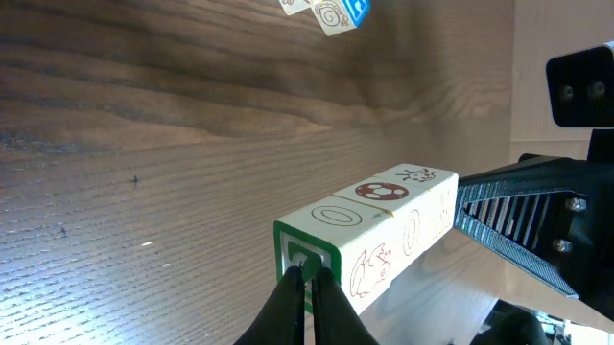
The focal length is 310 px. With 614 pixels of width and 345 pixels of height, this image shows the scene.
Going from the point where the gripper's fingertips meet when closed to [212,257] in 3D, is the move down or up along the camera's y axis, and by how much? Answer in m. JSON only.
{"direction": "down", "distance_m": 0.020}

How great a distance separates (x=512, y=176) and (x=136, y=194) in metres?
0.191

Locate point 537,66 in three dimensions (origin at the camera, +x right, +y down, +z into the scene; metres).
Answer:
(0.489, -0.229, 0.660)

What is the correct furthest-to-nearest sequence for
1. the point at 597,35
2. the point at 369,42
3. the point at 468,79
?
the point at 597,35
the point at 468,79
the point at 369,42

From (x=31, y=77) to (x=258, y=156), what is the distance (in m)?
0.124

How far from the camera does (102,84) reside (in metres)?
0.149

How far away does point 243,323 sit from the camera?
21.9cm

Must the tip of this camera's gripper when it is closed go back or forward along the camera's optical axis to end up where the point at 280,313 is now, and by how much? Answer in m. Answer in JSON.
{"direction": "back", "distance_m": 0.030}

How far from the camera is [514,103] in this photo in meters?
0.701

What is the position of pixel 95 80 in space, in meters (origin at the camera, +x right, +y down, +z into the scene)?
(-0.102, -0.044, 0.147)

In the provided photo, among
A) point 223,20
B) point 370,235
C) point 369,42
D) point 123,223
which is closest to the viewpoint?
point 370,235

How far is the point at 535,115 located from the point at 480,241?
2.234 ft

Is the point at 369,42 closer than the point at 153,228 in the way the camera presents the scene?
No

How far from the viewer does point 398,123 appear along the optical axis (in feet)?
1.154

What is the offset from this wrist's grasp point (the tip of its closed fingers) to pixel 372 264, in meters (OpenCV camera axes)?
(0.022, -0.003, 0.008)

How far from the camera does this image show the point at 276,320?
0.204 feet

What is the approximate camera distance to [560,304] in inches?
27.34

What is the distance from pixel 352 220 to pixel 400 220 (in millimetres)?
20

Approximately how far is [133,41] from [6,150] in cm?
7.4

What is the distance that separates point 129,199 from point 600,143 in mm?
250

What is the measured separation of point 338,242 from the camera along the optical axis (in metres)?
0.092

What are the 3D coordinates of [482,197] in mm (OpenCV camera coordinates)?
(86, 12, 155)

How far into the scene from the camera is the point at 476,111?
21.03 inches

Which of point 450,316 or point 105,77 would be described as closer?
point 105,77

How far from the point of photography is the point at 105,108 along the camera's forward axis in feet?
0.495

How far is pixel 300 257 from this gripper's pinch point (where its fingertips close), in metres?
0.009

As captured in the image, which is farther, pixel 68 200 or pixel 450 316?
pixel 450 316
